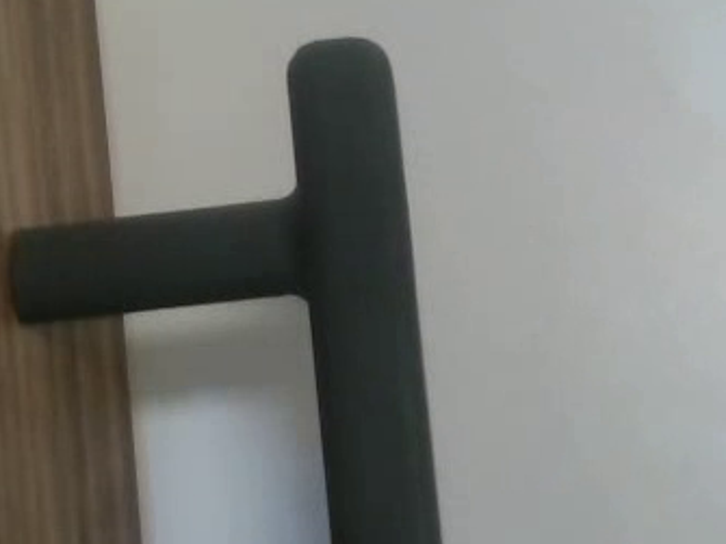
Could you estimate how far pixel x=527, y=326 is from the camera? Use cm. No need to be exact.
25
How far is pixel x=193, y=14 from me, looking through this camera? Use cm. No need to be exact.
26
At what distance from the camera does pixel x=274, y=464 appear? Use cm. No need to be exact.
25
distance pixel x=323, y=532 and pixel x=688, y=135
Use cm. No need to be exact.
10
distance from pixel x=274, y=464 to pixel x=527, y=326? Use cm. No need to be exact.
5
